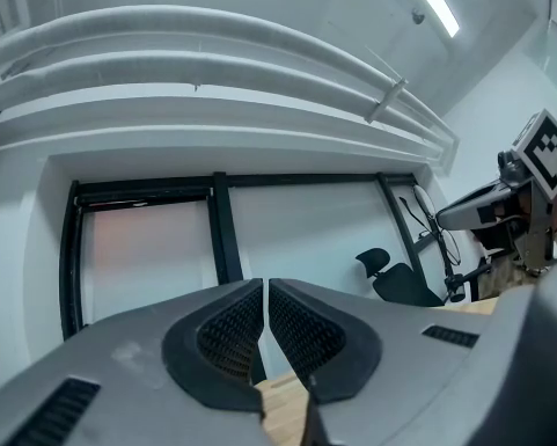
In the real scene, the spot at 213,44 and the spot at 290,34 are separated by 34.2 centimeters, point to point.
Looking through the camera, the spot at 321,178 is about 136.5 centimeters away.
The distance between the lens and the spot at 213,44 is 49.6 centimeters.
Looking through the camera, the spot at 193,183 is about 91.7 centimeters away.
